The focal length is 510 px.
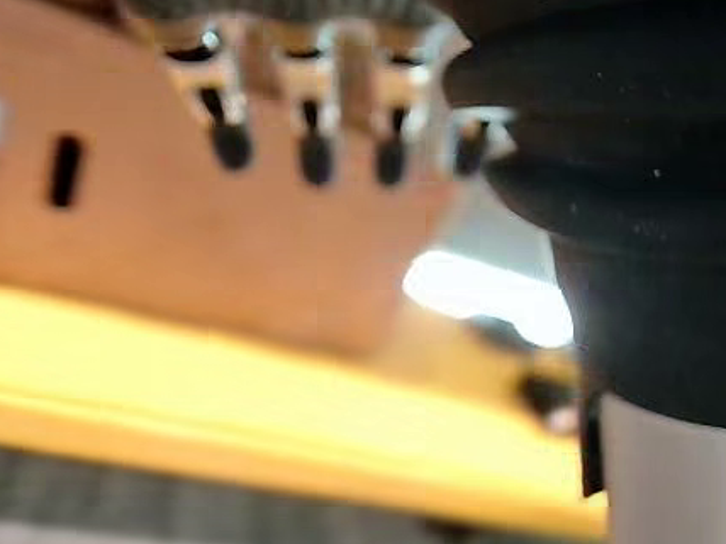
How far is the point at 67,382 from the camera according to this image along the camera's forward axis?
404 millimetres

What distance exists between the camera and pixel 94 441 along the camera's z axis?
0.40 meters

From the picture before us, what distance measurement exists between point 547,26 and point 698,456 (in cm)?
4.8

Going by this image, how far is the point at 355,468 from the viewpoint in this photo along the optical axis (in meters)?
0.48

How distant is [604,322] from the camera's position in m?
0.06

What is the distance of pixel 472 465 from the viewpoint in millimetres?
530

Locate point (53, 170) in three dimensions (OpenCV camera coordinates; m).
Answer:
(-0.274, -0.090, 0.435)

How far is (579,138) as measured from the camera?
0.05 m

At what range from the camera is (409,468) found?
1.640 feet

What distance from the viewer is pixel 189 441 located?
42.3cm

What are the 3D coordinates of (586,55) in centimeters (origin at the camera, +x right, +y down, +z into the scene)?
(1.9, -1.9, 4.6)

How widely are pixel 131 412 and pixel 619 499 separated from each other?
0.42 m

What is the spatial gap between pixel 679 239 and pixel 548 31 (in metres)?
0.02

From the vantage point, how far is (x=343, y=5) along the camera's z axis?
75mm

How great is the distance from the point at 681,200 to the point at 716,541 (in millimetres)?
41

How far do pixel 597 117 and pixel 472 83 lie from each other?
1.4 centimetres

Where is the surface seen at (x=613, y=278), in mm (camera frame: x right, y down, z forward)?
(27, 1, 56)
